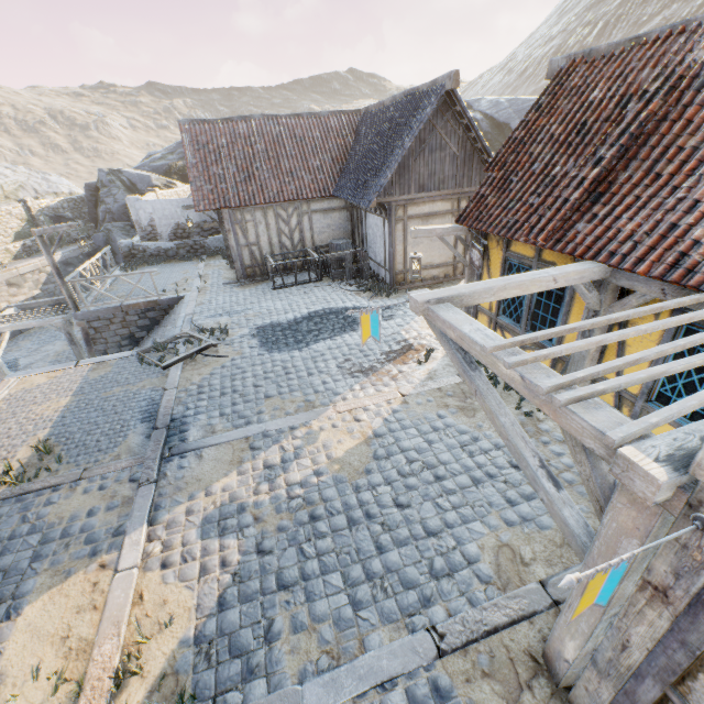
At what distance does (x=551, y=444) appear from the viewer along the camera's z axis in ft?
19.4

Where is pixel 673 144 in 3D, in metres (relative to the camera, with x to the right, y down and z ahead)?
(4.48, -2.89, 4.90)

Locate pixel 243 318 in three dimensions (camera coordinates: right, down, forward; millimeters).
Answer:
(-3557, -1101, 11555)

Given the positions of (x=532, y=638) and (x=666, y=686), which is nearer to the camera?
(x=666, y=686)

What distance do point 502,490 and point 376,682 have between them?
9.59 feet

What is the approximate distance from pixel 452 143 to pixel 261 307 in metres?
8.13

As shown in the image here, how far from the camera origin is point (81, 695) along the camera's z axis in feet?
11.5

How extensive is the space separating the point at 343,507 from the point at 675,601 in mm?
3817

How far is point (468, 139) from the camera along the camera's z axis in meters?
11.1

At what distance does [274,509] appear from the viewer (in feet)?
17.2

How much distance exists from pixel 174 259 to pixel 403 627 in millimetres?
20387

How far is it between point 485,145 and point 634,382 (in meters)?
10.8

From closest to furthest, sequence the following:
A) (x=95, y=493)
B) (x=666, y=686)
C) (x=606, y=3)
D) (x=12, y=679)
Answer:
(x=666, y=686) → (x=12, y=679) → (x=95, y=493) → (x=606, y=3)

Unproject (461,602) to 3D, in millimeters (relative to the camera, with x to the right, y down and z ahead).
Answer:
(1245, 2847, 4004)

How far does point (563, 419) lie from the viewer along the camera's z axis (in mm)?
2553

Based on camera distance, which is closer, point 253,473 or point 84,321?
point 253,473

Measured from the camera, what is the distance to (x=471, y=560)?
4395 mm

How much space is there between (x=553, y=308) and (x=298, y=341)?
20.5ft

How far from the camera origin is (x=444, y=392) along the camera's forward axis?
7375mm

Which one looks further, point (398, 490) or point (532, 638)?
point (398, 490)

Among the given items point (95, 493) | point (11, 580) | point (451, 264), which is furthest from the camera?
point (451, 264)

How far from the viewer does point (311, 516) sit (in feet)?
16.7

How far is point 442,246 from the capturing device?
492 inches
